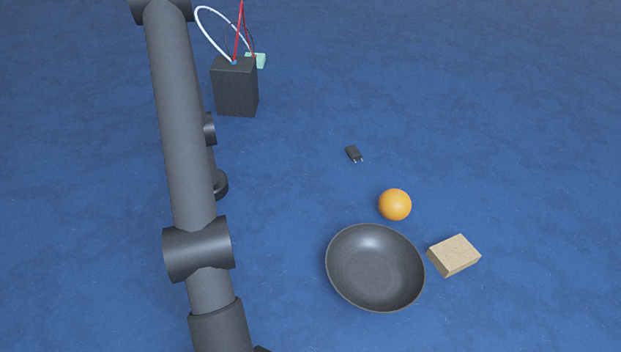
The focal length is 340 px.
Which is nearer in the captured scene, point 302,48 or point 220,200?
point 220,200

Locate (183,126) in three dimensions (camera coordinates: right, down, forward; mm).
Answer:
(-149, -58, 395)

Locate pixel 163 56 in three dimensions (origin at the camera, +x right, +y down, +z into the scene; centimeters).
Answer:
(-17.5, -14.3, 40.1)

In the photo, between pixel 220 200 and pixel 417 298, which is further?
pixel 220 200

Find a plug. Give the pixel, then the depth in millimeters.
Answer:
(354, 153), 861 millimeters

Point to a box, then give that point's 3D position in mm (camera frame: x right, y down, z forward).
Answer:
(452, 255), at (276, 154, 653)

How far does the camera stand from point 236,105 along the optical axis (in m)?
0.95

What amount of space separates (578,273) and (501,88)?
724 millimetres

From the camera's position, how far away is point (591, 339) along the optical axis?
57.9 cm

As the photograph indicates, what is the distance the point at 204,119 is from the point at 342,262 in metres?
0.38

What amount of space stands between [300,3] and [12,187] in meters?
1.42

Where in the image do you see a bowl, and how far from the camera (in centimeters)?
(375, 268), 65.2 centimeters

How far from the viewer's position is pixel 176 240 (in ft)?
1.22

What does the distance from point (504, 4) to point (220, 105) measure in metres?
1.72

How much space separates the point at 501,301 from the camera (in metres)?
0.62

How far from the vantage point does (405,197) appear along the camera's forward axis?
70.6 centimetres

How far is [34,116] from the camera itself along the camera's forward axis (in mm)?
934

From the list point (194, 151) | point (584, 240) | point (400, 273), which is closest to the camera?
point (194, 151)

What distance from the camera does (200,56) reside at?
123.1 cm

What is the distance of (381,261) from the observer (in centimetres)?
66.3
